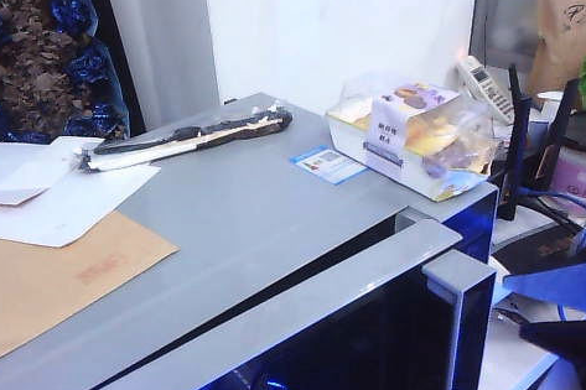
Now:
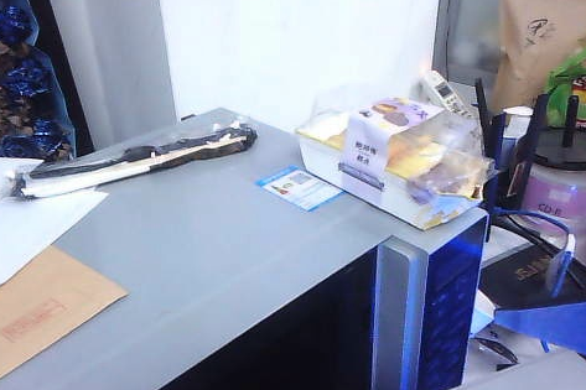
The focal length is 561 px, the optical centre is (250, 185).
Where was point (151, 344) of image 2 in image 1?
[199, 289]
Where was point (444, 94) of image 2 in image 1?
[479, 79]
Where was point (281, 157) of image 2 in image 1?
[313, 138]
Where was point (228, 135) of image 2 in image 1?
[266, 117]
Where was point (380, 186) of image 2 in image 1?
[400, 163]
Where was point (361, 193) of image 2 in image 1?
[383, 169]
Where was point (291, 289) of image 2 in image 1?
[317, 248]
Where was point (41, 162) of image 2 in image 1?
[102, 141]
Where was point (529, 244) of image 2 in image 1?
[555, 224]
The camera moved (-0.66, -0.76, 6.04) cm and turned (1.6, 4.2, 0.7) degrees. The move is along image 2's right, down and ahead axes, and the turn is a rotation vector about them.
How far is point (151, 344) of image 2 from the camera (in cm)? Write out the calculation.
Match in image 1: (199, 289)
Lens distortion: small
Corrected for the turn = (199, 289) rotated by (-1.6, -4.2, -0.7) degrees = (158, 307)
Parallax in y = 307 − 344 = -37 px
Pixels from centre = 307 − 185 = 122 px
Depth = (focal length × move down − pixels from centre × move ahead) / parallax = (561 × (-0.76) − 122 × 6.04) / (-37) = (-426.36 − 736.88) / (-37) = -1163.24 / (-37) = 31.4 cm
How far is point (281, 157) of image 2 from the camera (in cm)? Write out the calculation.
Match in image 1: (313, 138)
Lens distortion: small
Corrected for the turn = (313, 138) rotated by (-1.6, -4.2, -0.7) degrees = (271, 153)
Parallax in x = 271 − 281 = -10 px
Pixels from centre = 271 − 250 = 21 px
Depth = (focal length × move right − pixels from centre × move ahead) / parallax = (561 × (-0.66) − 21 × 6.04) / (-10) = (-370.26 − 126.84) / (-10) = -497.1 / (-10) = 49.7 cm
